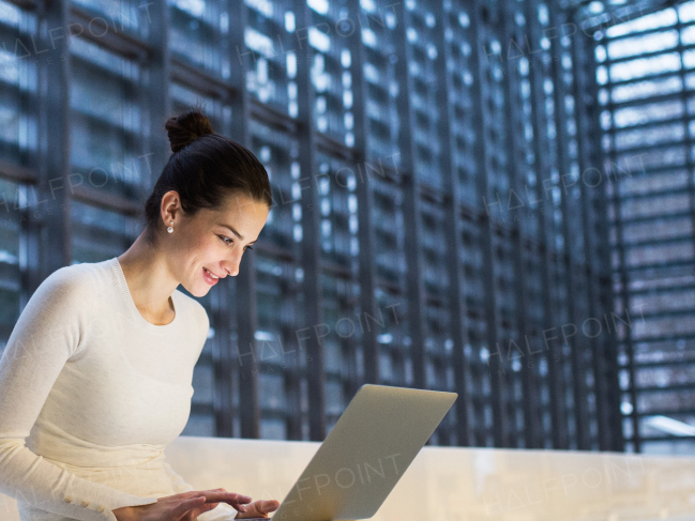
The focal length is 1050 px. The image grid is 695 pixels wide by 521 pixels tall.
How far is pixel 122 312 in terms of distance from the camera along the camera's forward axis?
1564mm

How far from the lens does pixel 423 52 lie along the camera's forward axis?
42.5 feet

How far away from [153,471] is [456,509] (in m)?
2.39

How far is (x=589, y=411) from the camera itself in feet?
55.8

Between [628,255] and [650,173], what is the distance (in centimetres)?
145

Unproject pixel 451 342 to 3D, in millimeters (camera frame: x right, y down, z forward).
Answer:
(1228, 990, 12740)

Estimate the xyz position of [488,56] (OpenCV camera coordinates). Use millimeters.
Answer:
(1940, -2842, 14955)

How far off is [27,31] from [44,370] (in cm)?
626

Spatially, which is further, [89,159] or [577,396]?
[577,396]

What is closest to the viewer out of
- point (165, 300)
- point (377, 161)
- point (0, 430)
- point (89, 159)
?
point (0, 430)

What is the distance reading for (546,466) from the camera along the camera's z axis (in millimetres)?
4802

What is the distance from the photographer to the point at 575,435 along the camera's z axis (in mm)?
16422

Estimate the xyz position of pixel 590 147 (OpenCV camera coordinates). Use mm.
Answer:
(4187, -1967, 18863)

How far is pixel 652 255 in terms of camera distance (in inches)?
739

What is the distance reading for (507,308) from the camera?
14.4 metres

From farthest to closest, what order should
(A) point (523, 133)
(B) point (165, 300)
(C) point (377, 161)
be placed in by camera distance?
(A) point (523, 133), (C) point (377, 161), (B) point (165, 300)

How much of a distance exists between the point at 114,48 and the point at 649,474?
4.78 meters

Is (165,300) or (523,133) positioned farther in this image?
(523,133)

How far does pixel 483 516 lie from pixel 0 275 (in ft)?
13.0

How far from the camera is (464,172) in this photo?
1379cm

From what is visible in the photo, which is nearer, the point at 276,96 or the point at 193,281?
the point at 193,281

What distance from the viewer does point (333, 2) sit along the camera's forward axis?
10890 mm

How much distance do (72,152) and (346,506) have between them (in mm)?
6457
